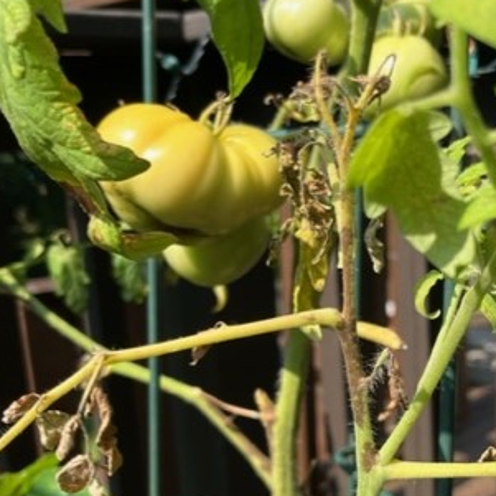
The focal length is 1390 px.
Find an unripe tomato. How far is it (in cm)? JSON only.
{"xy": [191, 172], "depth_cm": 67.5}
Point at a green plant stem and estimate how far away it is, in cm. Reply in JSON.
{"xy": [140, 355], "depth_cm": 54.6}
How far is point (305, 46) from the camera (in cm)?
78.0
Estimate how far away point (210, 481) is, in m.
1.067
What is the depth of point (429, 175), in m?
0.420
